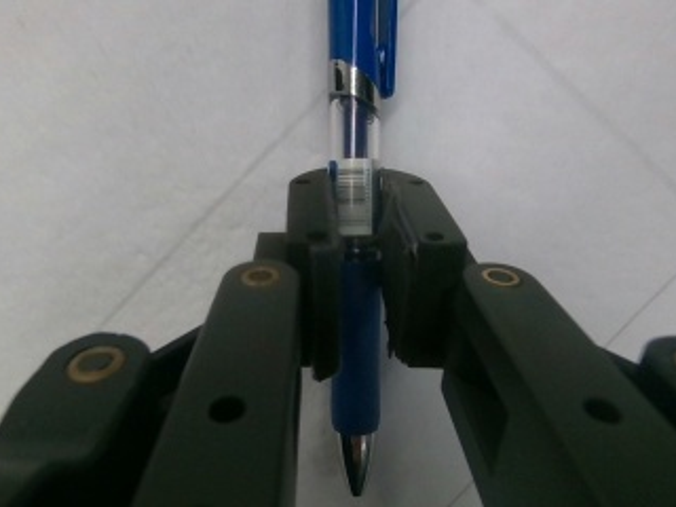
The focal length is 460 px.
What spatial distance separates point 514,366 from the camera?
5.9 centimetres

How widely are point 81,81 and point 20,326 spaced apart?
6.3cm

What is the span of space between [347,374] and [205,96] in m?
0.075

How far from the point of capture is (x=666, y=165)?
113mm

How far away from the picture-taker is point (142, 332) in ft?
0.369

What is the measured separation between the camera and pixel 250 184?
112 mm

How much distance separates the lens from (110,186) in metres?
0.112

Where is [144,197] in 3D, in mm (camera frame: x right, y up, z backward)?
(-48, 14, -112)

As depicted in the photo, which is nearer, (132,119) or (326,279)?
(326,279)

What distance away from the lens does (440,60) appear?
112 mm

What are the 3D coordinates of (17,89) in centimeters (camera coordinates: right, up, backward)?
(-8.0, 4.1, -11.2)

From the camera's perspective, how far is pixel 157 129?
4.41 inches

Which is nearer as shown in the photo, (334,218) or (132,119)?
(334,218)

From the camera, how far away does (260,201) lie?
0.369 ft

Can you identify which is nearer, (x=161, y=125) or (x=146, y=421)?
(x=146, y=421)

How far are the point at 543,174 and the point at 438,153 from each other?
2.6 cm

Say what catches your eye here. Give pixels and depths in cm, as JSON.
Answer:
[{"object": "blue plastic ballpoint pen", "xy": [360, 127], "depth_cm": 9.3}]

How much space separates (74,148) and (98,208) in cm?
1.6
